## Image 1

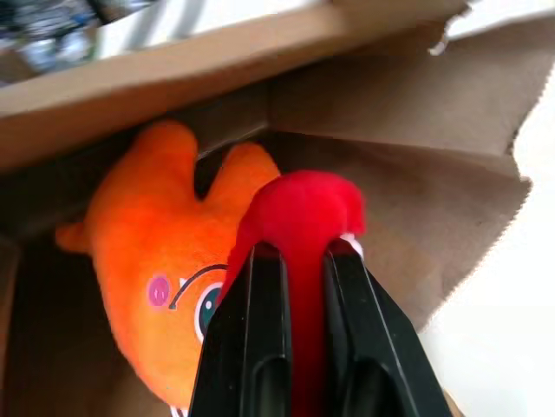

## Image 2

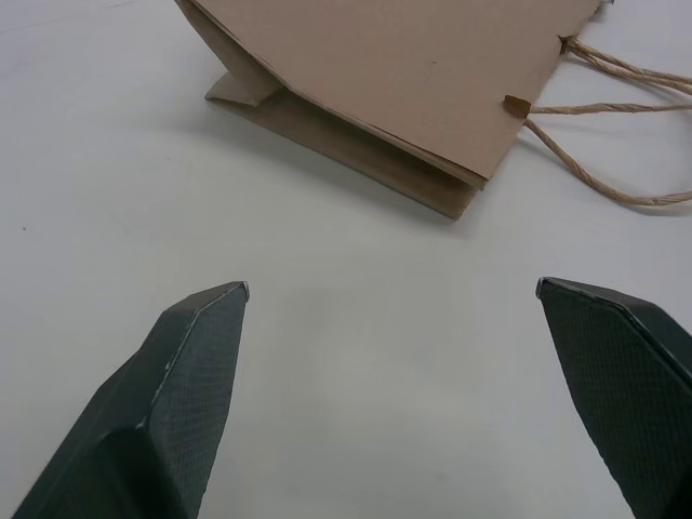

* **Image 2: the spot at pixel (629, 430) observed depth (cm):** 7
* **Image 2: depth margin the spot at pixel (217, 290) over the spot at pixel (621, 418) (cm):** 2
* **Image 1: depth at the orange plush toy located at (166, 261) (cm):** 14
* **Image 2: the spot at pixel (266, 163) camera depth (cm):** 19
